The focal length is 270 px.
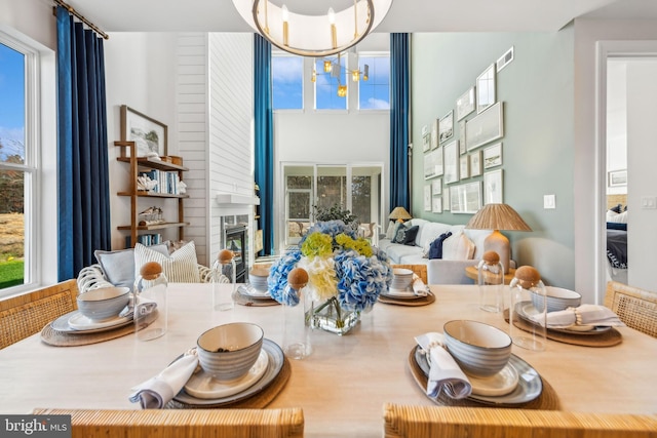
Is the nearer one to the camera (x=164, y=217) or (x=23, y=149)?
(x=23, y=149)

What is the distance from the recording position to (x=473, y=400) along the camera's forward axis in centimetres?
56

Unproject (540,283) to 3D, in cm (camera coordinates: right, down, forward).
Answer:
(69, 21, 89)

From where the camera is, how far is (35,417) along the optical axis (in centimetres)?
40

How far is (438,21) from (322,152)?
4259 millimetres

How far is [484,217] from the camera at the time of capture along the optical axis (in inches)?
91.2

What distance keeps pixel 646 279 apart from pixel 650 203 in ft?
2.35

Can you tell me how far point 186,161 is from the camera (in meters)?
3.29

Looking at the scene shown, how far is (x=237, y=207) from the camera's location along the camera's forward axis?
169 inches

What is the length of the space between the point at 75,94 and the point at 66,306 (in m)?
1.67

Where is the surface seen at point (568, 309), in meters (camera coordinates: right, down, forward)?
(0.81, 0.30, 0.92)

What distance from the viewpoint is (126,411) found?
1.22 feet

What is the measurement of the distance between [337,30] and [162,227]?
8.05 ft

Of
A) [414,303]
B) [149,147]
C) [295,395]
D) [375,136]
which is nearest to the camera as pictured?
[295,395]

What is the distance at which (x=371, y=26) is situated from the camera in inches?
44.7

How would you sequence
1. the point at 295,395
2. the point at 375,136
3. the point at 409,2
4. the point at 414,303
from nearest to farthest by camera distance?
the point at 295,395
the point at 414,303
the point at 409,2
the point at 375,136

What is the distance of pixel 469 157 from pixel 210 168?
10.5ft

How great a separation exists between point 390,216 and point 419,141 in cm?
163

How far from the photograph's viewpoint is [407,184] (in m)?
5.93

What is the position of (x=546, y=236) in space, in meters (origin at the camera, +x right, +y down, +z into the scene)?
(1.79, 0.14, 2.24)

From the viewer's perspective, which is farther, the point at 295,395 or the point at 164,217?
the point at 164,217

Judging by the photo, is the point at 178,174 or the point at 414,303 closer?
the point at 414,303

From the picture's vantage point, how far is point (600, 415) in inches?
14.6
